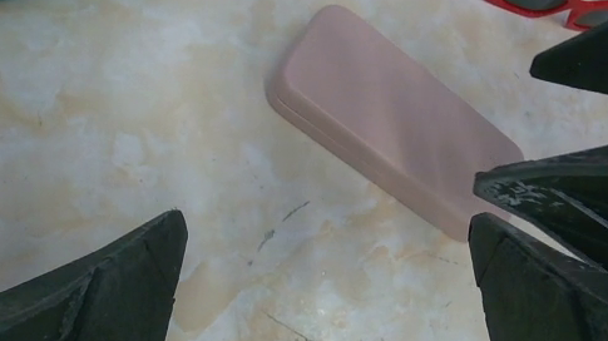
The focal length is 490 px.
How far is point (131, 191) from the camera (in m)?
0.234
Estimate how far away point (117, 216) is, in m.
0.229
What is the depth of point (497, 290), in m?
0.126
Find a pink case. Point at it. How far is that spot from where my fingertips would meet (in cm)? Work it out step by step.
Where the fingertips would meet: pixel (327, 225), depth ≈ 14.9 cm
Pink case: pixel (345, 85), depth ≈ 26.5 cm
Forward = object depth - fingertip depth = 26.5 - 14.9 = 11.6 cm
Right of the fingertips ≈ 1.0 cm
Down from the fingertips ≈ -6.1 cm
Total distance = √(forward² + right² + down²) = √(11.6² + 1.0² + (-6.1)²) = 13.1 cm
